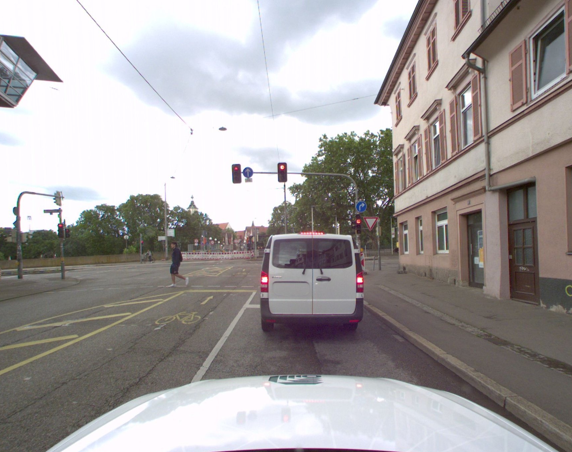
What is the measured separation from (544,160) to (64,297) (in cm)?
1501

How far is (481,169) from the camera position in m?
9.82

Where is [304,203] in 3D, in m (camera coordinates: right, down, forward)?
(2.55, -2.93, 44.22)

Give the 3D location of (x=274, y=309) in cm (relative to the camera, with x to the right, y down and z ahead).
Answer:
(-19, 145, 549)

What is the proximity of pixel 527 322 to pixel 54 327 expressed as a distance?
9514 mm

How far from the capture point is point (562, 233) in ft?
22.6

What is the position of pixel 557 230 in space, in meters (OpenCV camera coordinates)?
(5.97, 0.11, 6.99)

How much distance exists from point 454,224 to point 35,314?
13.2m

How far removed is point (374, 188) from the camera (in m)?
44.0

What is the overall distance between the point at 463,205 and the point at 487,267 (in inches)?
96.9

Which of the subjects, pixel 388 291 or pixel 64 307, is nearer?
pixel 64 307

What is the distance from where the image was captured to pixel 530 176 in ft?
25.5

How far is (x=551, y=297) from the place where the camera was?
7.10 metres

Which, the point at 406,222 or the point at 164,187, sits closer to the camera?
the point at 406,222

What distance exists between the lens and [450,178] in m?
12.1

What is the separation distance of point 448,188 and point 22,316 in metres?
13.7

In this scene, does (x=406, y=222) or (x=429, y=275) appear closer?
(x=429, y=275)

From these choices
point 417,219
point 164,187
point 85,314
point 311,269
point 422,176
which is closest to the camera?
point 311,269

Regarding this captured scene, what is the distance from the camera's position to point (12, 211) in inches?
839

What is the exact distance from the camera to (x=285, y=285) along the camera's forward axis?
5493 mm

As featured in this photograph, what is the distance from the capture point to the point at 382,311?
24.1ft

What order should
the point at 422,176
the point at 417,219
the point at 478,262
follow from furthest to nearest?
the point at 417,219 > the point at 422,176 > the point at 478,262

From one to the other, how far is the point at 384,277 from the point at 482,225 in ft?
20.6
